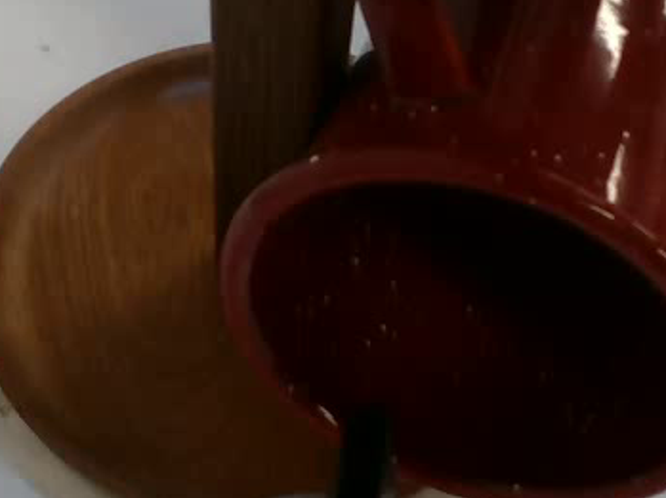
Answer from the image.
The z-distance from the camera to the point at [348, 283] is 0.259 metres.
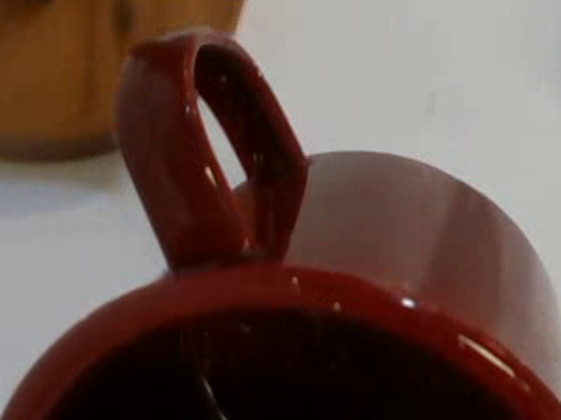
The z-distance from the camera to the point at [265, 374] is 0.213 metres.
